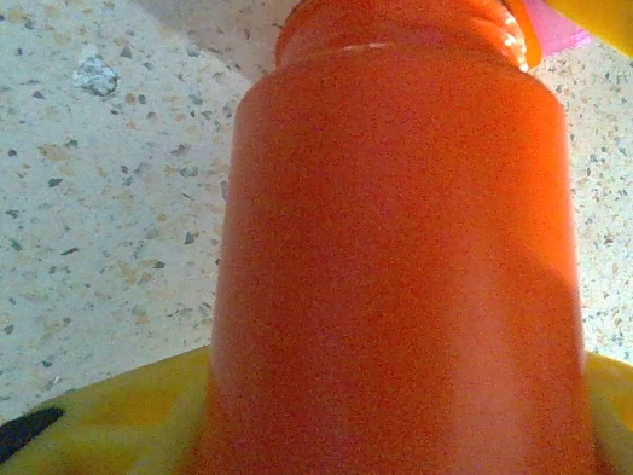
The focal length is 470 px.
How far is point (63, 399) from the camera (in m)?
0.063
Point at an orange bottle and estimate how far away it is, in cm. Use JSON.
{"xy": [399, 215], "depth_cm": 5.0}
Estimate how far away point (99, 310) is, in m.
0.103
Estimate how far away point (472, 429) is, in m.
0.047
